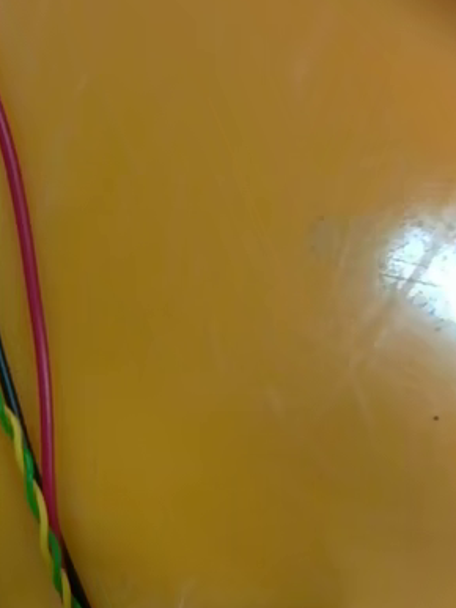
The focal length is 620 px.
### Camera distance of the spot at [58, 501] in mm?
93 mm

### Give me the range from the camera to the spot at [29, 462]. [mm]
89 mm

### Can you tell how far the spot at [85, 290] is from the camera in mm?
90 mm

### Using depth, how far is the spot at [351, 424] from the spot at [79, 419] in mm?
43 mm

